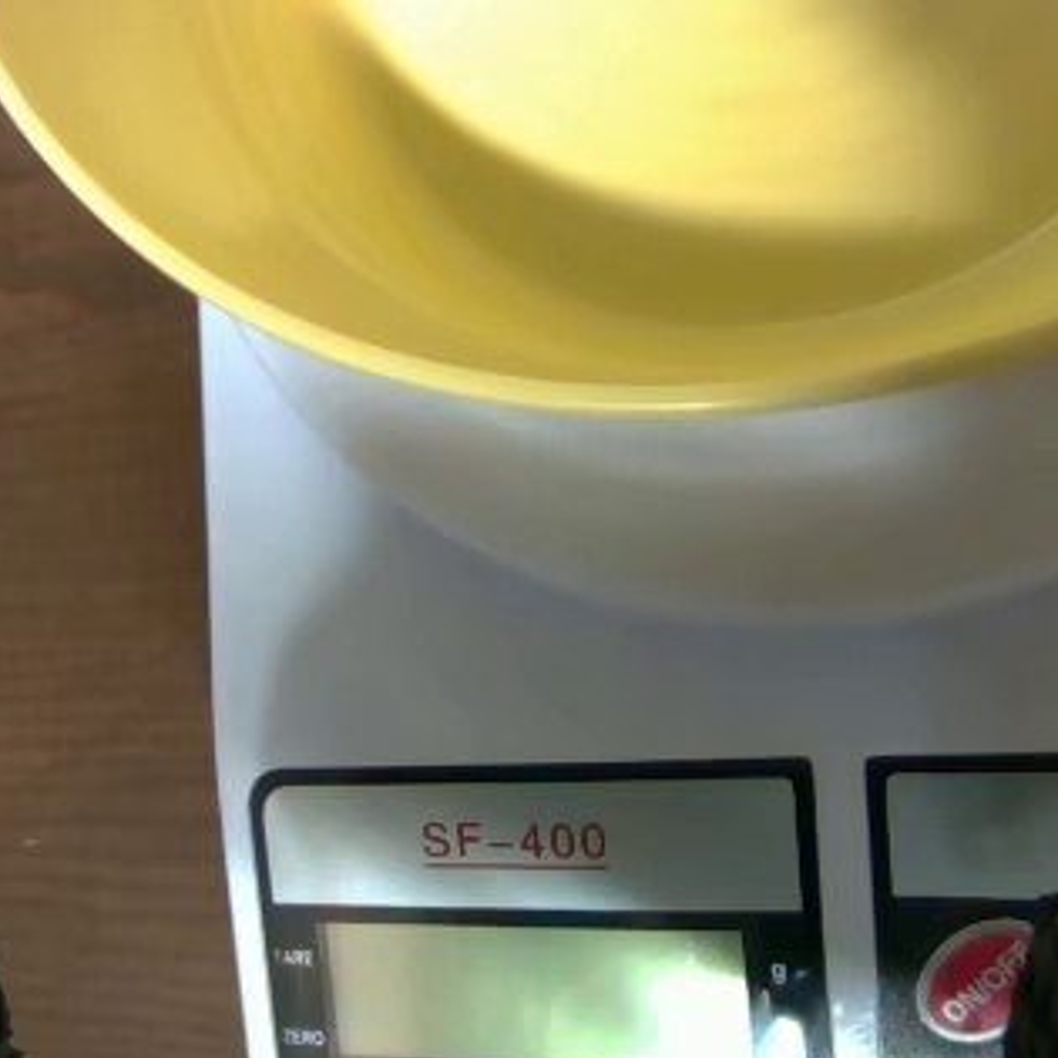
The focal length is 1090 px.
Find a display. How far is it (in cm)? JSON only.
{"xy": [619, 1002], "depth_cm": 12.5}
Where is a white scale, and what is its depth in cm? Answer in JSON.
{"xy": [643, 854], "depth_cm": 12.3}
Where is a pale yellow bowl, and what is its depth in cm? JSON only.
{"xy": [703, 206], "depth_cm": 10.8}
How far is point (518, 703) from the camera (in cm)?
12.5
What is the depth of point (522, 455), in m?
0.12
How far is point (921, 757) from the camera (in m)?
0.11
